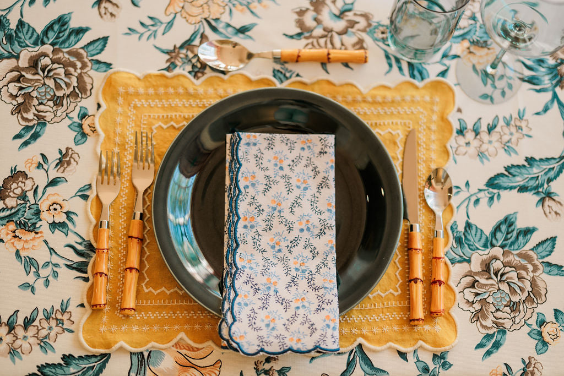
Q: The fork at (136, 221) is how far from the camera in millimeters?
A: 616mm
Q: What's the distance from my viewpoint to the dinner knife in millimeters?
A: 632mm
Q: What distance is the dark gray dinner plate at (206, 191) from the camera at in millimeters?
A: 632mm
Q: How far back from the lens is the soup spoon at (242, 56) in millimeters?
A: 676mm
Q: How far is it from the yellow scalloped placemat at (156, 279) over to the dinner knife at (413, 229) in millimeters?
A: 294mm
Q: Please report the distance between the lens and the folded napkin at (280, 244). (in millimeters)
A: 585mm
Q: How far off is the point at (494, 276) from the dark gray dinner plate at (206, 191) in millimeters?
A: 348mm
